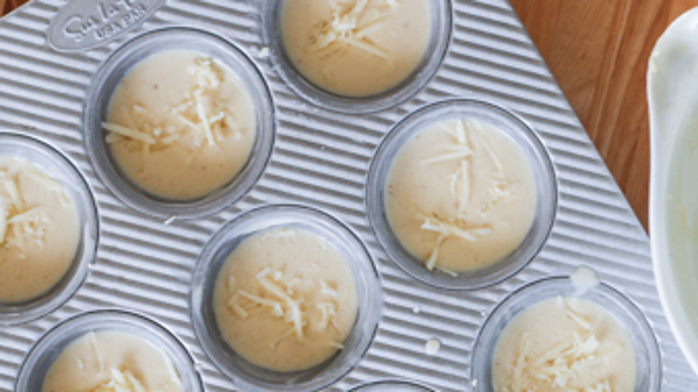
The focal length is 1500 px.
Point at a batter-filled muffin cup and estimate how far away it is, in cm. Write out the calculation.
Position in the image: (286, 300)
Edges: (193, 281), (378, 318)
Apparent size = √((378 - 193)² + (318 - 281)²) = 189 px
Physical size ≈ 7.0 cm
Distance from the camera = focal length × physical size / apparent size = 1500 × 7.0 / 189 = 55.6 cm
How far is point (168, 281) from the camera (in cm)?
54.1
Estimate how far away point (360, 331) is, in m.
0.550
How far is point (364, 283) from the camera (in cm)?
54.9
